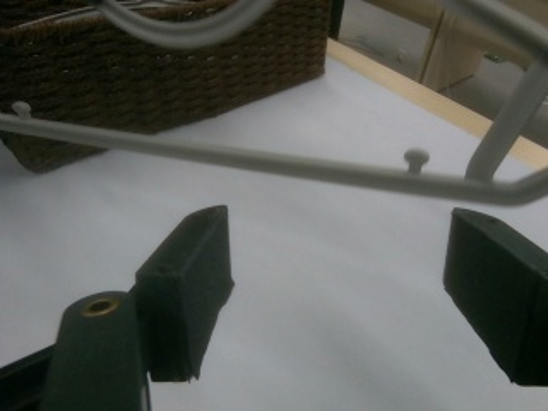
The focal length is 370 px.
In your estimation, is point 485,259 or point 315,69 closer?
point 485,259

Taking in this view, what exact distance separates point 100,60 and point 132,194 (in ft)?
0.387

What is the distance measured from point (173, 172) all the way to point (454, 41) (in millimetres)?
1760

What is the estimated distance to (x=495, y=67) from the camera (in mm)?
2100

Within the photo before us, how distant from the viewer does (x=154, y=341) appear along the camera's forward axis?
71mm

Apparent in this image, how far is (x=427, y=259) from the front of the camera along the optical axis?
0.298m

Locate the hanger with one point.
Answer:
[285,161]

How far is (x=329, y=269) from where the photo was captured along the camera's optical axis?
0.950 feet

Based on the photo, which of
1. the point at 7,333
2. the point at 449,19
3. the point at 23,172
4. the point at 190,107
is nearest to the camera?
the point at 7,333

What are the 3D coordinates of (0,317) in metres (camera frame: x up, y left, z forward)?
(-0.074, 0.178, 0.258)

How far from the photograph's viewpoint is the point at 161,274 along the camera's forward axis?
0.068 m

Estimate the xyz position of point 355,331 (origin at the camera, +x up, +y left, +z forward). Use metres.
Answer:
(-0.087, -0.057, 0.254)

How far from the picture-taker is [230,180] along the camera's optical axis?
36.0cm

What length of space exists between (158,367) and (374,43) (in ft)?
7.657

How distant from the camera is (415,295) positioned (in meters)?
0.274

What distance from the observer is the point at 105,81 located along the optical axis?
34.5 cm

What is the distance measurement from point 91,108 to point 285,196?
0.192 meters

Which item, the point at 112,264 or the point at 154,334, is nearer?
the point at 154,334
